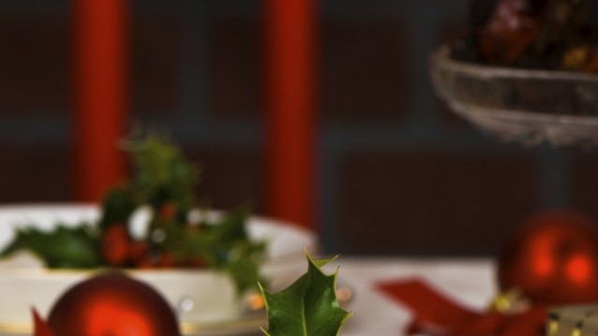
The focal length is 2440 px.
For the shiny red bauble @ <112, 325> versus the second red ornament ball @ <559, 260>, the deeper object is the second red ornament ball.
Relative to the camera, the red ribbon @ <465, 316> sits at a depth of 114.2 centimeters.
